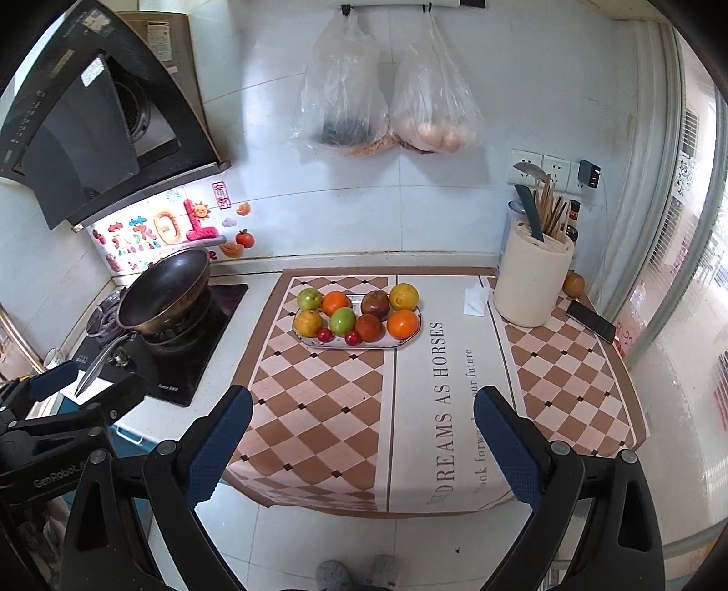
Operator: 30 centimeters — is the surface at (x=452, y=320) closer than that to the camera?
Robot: No
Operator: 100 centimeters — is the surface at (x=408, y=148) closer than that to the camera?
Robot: Yes
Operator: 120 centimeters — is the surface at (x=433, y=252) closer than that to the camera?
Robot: Yes
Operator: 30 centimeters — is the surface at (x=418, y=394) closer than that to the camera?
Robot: No
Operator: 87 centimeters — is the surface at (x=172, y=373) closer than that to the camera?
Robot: Yes
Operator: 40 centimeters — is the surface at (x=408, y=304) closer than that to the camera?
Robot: No
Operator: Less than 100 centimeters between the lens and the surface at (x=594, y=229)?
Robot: Yes
